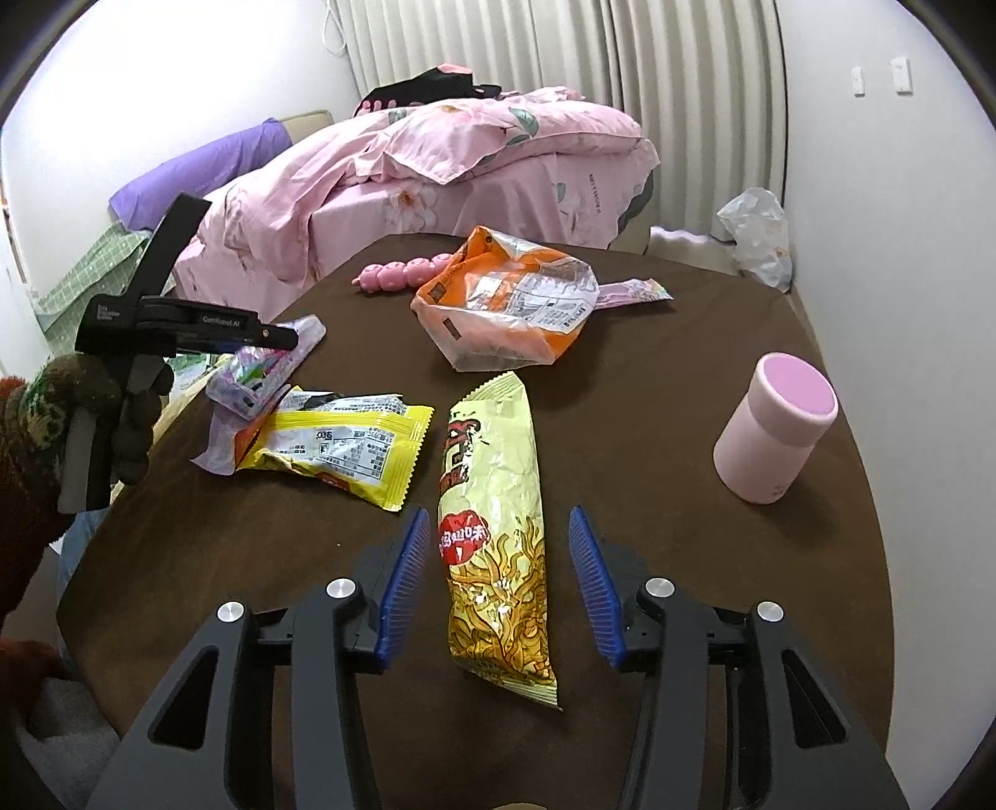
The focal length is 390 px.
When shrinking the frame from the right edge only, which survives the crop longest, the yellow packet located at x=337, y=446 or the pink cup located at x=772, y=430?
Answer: the yellow packet
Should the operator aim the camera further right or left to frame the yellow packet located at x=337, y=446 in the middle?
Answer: left
